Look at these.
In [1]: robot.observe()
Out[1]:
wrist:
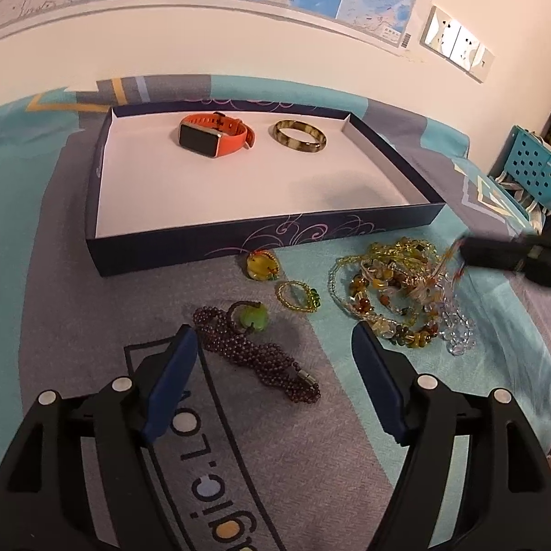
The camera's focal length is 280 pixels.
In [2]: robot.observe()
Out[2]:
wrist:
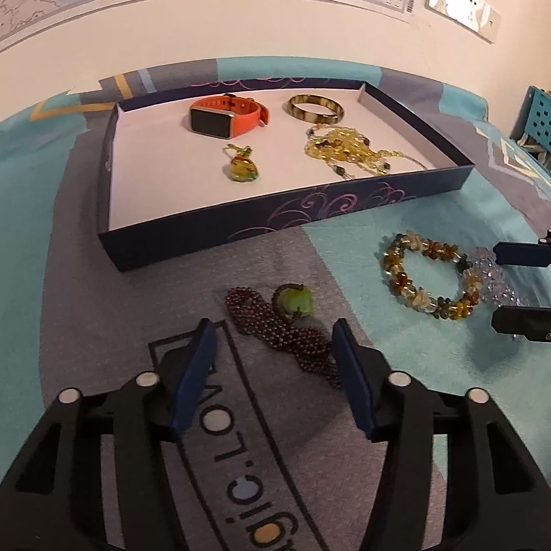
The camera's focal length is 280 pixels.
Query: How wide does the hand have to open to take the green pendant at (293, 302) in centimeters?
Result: 2.0 cm.
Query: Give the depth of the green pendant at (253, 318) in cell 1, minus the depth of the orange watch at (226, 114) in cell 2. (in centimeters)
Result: -5.9 cm.
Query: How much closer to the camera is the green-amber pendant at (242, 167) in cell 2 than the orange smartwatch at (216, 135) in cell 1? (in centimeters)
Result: 3.0 cm.
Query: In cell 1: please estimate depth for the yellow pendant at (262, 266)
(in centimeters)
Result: 16.5 cm.
